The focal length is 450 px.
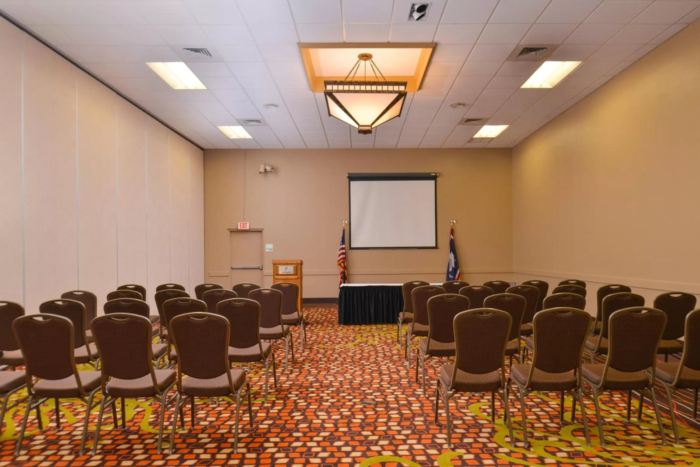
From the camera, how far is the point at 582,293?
18.6 ft

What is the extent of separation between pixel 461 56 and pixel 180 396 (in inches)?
218

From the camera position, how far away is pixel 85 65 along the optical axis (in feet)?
22.0

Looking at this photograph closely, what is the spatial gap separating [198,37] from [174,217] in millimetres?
5525

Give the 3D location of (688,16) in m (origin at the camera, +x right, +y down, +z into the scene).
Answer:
(4.05, -2.60, 5.39)

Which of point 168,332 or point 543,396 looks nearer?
point 168,332

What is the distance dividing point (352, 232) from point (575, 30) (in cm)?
771

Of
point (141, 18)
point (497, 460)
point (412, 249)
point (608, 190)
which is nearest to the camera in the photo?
point (497, 460)

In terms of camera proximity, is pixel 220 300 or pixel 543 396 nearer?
pixel 543 396

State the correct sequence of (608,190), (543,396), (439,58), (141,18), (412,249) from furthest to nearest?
(412,249) > (608,190) > (439,58) > (141,18) > (543,396)

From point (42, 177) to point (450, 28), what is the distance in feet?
18.3

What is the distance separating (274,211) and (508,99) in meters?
6.73

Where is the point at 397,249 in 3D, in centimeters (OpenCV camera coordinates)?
(129, 45, 1241)

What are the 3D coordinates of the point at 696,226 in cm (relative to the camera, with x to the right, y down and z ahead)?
(442, -9, 575)

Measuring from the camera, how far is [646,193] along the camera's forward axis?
6.82 metres

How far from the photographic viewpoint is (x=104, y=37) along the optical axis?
227 inches

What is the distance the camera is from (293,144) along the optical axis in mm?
11883

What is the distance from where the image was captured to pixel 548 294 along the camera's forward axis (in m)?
10.3

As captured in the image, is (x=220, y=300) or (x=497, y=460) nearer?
(x=497, y=460)

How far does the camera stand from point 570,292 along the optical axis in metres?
5.03

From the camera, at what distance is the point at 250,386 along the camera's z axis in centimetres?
480

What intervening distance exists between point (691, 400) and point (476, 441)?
2.40 metres

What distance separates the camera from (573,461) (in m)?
3.10
